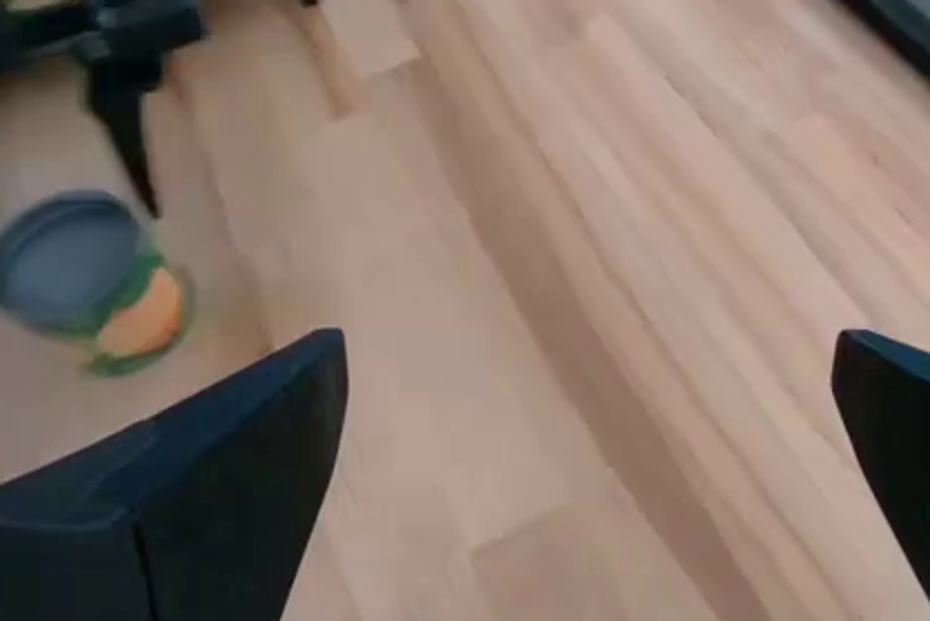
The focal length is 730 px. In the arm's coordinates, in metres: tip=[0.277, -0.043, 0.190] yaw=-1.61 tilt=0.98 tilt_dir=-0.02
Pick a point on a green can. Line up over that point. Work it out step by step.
Green can: pixel (81, 279)
Where the gripper would land: (577, 592)
Error right in the picture ≈ -0.198 m
Error up in the picture ≈ 0.105 m
Picture right, in the arm's axes = (cos(yaw), sin(yaw)) = (cos(-1.61), sin(-1.61)) = (-0.039, -0.999)
Picture up, in the arm's axes = (-sin(yaw), cos(yaw)) = (0.999, -0.039)
Move = error right × picture right + error up × picture up = -0.198 × (-0.039, -0.999) + 0.105 × (0.999, -0.039) = (0.113, 0.194) m
Target = tip + move = (0.277, -0.043) + (0.113, 0.194) = (0.390, 0.151) m
Distance to move = √(0.113² + 0.194²) = 0.225 m
Lined up to begin with (within 0.02 m)? 0.225 ≥ 0.02, so no
